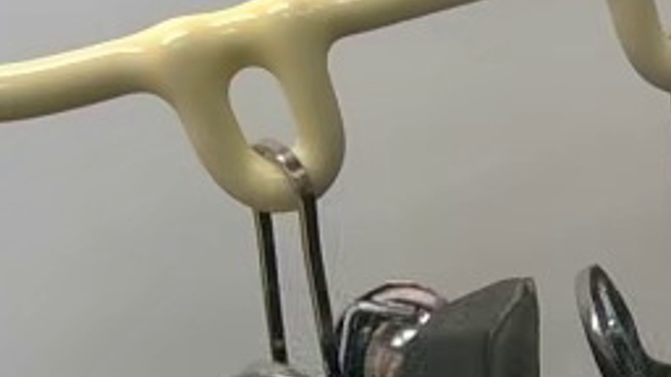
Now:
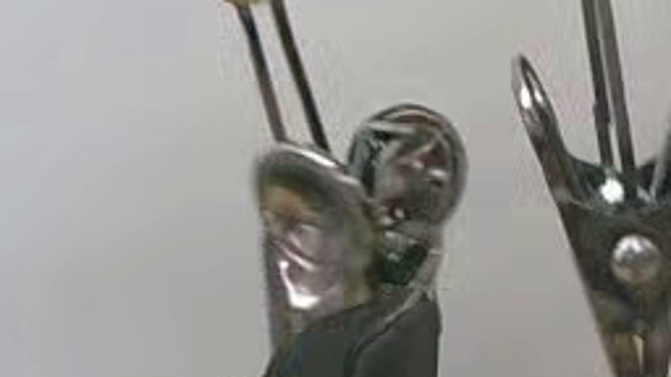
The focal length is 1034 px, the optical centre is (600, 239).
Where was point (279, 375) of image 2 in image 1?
on the gripper
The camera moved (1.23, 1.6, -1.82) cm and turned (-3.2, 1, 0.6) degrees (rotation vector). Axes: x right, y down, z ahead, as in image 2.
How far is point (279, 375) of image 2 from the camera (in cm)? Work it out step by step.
Same point in image 1: it moves with the camera, so can't triangulate
Depth by eye ~ 8.2 cm
